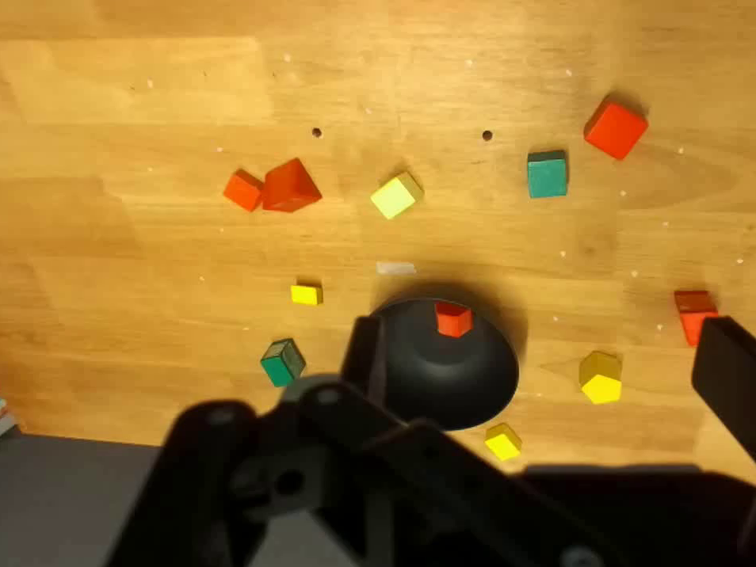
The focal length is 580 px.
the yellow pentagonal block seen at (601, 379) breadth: 43 mm
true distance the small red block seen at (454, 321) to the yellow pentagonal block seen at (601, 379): 162 mm
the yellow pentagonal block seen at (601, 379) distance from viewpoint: 593 mm
